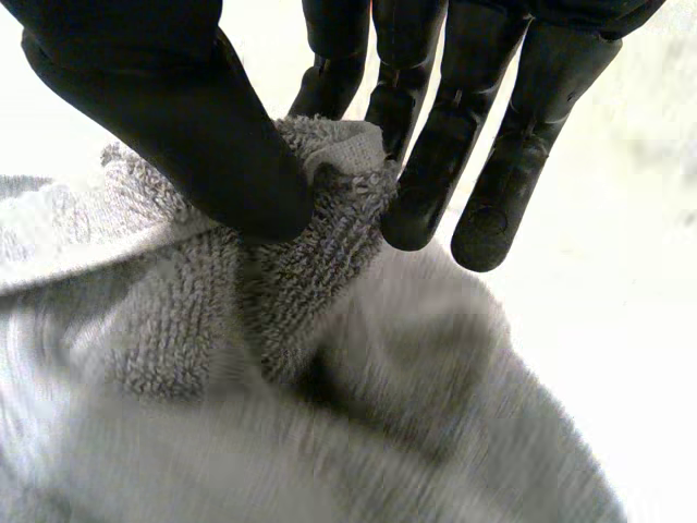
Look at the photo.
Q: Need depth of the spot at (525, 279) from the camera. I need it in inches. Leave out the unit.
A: 18.4
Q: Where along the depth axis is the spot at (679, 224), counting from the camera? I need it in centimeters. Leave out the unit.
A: 49.6
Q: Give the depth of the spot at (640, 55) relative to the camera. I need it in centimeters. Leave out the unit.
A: 46.3
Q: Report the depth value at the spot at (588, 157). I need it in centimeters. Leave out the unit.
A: 51.0
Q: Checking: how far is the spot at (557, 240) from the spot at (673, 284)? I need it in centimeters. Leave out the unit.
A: 14.2
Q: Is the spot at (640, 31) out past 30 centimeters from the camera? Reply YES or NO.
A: YES
